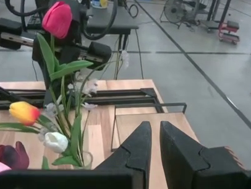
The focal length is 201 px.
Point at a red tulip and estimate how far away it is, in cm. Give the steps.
Pixel: (56, 19)
Edges: (47, 11), (70, 26)
Span in pixels = √((70 − 47)² + (26 − 11)²) = 27 px
Physical span ≈ 3.8 cm
Depth = focal length × physical span ÷ span in pixels = 201 × 3.8 ÷ 27 = 28.3 cm
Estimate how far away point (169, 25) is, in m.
4.452
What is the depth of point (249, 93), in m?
2.602
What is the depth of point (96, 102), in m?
0.787
